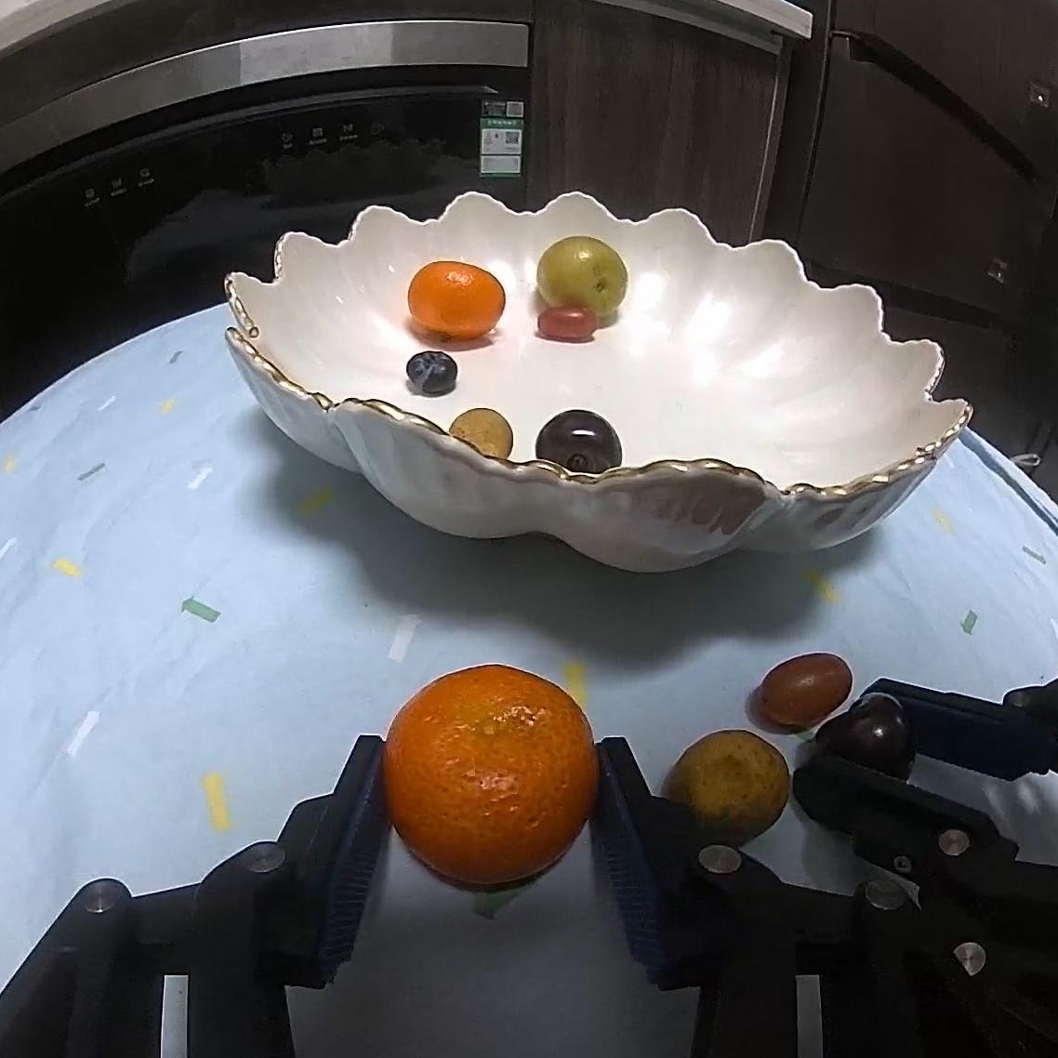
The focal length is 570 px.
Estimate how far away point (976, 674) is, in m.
0.145
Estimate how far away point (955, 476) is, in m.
0.216
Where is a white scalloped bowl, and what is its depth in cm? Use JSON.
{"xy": [768, 416], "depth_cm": 22.4}
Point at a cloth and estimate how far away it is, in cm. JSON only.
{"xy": [205, 605], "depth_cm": 15.9}
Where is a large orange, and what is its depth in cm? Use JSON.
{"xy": [489, 756], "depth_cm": 9.9}
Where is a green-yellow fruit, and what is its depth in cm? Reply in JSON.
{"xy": [732, 777], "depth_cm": 10.8}
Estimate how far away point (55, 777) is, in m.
0.118
